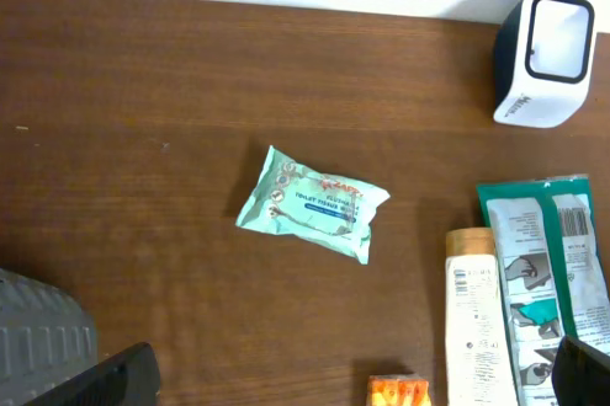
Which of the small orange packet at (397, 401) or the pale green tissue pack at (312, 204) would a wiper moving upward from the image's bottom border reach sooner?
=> The small orange packet.
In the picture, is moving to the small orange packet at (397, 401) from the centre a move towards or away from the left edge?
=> Away from.
